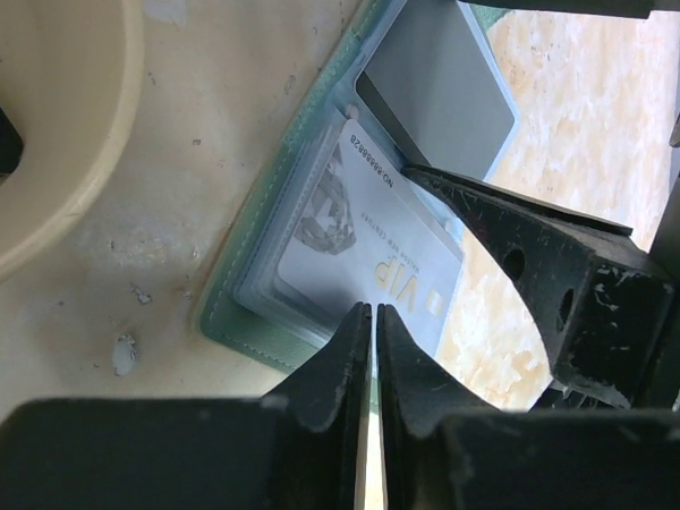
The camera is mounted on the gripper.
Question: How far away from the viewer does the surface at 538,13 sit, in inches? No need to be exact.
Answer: 10 inches

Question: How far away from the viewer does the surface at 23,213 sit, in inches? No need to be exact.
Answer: 3 inches

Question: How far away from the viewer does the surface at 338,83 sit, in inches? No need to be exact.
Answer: 6 inches

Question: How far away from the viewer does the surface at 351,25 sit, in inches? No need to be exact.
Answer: 6 inches

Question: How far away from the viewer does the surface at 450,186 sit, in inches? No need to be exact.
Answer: 6 inches

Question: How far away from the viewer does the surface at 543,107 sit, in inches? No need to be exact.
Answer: 10 inches

